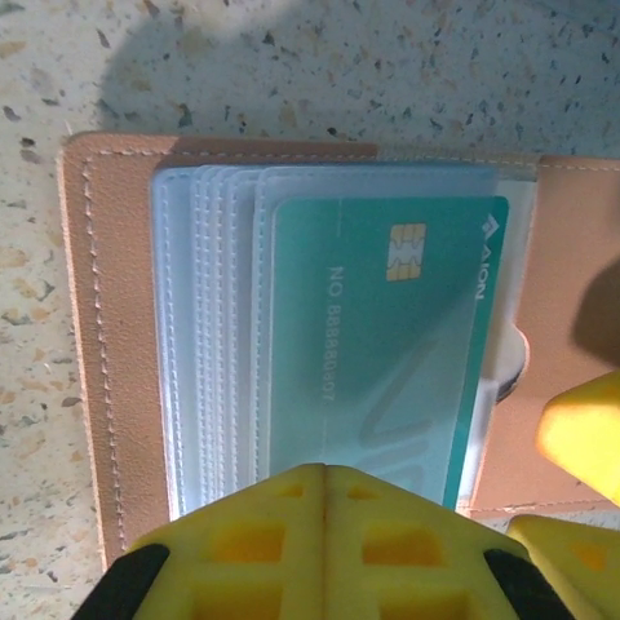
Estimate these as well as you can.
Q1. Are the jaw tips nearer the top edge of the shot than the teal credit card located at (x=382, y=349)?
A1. no

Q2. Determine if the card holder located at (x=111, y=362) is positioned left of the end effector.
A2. yes

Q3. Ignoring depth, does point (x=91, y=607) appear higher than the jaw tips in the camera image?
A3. no

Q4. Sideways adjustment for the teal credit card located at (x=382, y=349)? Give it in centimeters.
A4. 1 cm to the right

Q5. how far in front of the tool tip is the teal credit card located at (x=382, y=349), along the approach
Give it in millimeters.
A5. 19 mm

